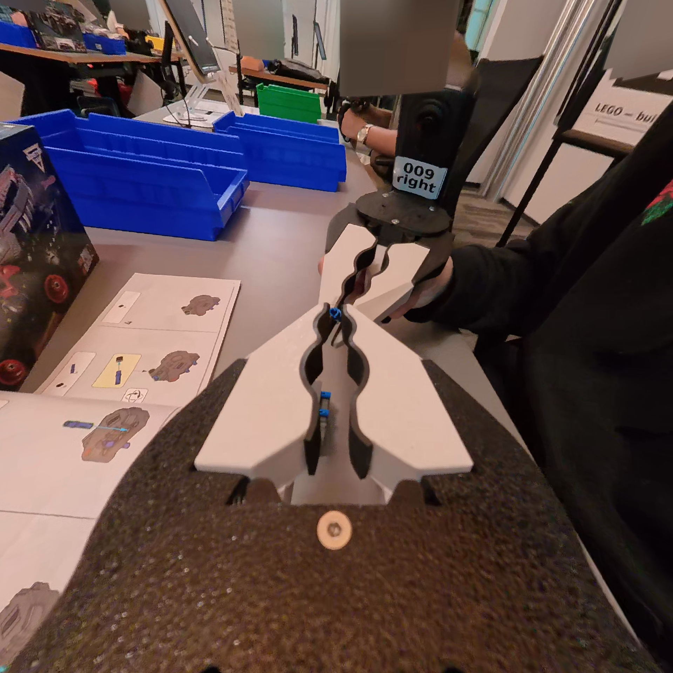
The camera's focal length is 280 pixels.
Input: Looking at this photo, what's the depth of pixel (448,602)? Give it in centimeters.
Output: I'd say 4.2 cm.
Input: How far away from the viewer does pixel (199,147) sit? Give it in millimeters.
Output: I'd say 510 mm.
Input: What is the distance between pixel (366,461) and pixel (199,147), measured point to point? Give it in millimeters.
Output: approx 629 mm
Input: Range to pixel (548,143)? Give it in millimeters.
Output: Maybe 2793 mm.
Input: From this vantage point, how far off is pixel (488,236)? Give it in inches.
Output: 102.2 in or so.
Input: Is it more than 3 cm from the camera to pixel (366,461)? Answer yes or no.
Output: yes
